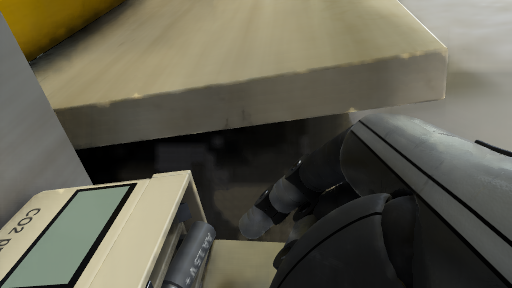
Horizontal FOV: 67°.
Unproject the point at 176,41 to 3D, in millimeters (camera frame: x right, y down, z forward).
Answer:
(-84, -109, 408)

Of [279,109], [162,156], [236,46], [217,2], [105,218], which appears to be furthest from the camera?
[217,2]

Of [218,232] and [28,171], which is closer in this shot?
[28,171]

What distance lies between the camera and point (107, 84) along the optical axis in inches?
13.09

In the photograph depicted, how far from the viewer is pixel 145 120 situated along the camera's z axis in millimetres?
305

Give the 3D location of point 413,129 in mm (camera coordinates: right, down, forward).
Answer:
(43, -4, 104)

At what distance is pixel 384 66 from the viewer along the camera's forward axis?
268 millimetres

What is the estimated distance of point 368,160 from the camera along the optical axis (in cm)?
10.8

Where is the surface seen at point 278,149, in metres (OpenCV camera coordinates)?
(0.027, 0.007, 0.461)

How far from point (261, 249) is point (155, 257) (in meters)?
0.083

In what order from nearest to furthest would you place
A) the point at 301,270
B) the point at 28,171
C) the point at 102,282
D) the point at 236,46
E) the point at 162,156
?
1. the point at 301,270
2. the point at 102,282
3. the point at 28,171
4. the point at 236,46
5. the point at 162,156

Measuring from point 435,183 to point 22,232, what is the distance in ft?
0.619

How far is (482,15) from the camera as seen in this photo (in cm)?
70.3

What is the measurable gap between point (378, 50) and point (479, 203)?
0.230 m

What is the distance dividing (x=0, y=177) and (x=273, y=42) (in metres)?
0.230

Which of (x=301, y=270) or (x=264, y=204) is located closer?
(x=301, y=270)

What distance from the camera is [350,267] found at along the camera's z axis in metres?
0.081

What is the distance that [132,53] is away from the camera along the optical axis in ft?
1.318

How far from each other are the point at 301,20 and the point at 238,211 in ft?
0.654

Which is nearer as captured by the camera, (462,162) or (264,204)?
(462,162)

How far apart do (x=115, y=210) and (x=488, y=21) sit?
28.45 inches

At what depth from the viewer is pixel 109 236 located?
6.73 inches

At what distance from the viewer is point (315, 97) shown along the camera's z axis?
0.932 ft
